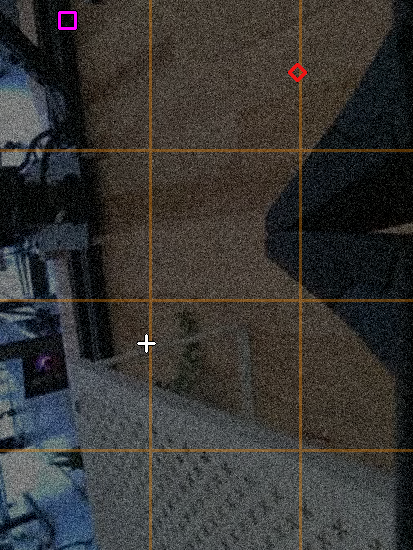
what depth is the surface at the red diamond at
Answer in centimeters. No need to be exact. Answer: 37 cm
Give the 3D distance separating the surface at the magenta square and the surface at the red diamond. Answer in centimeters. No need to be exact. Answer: 41 cm
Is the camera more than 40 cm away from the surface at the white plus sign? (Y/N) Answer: Y
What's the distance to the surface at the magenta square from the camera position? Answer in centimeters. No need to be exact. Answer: 66 cm
